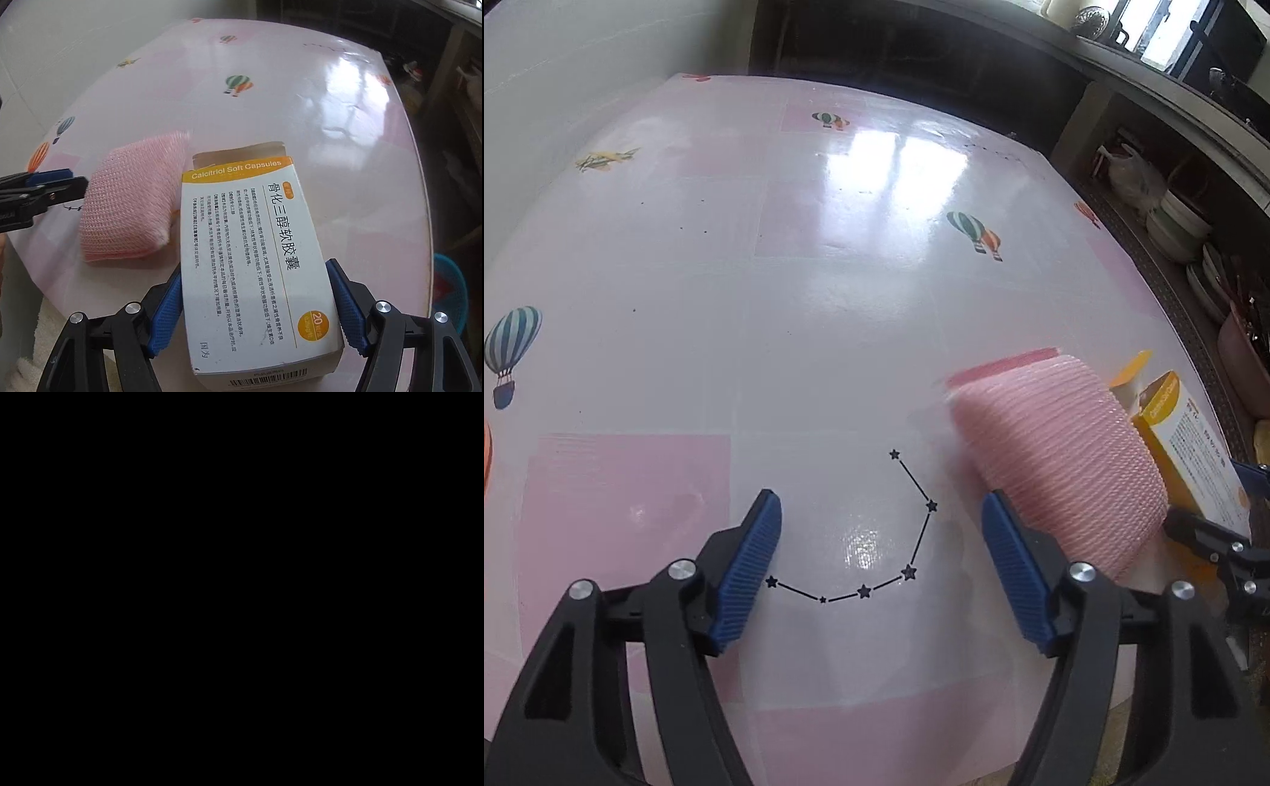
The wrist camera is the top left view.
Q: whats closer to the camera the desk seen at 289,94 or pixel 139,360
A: Looks like pixel 139,360.
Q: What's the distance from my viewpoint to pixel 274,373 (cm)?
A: Depth: 6.9 centimeters.
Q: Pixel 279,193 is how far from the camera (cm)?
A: Pixel 279,193 sits about 11.4 centimeters away.
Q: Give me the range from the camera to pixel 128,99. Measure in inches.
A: It's 8.6 inches away.
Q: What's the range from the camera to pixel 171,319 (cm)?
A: It's about 7.9 centimeters away.
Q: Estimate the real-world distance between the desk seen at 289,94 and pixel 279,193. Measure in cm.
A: roughly 11.9 centimeters
